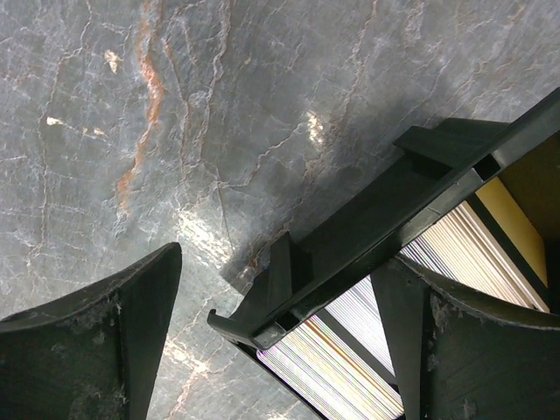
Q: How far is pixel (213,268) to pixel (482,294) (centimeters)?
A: 15.5 cm.
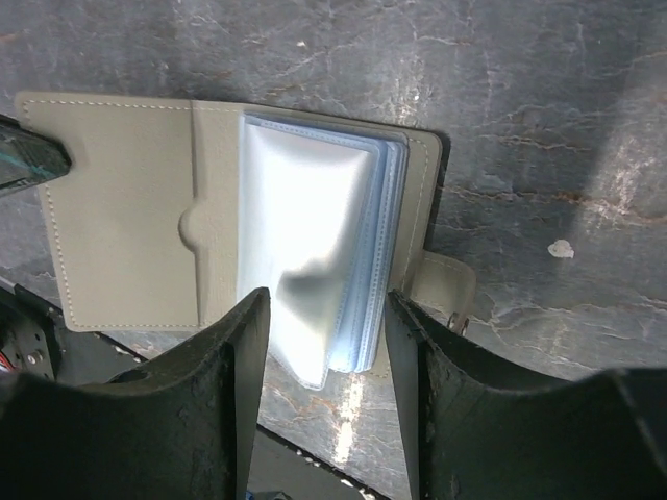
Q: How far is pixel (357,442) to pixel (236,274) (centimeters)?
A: 10.2 cm.
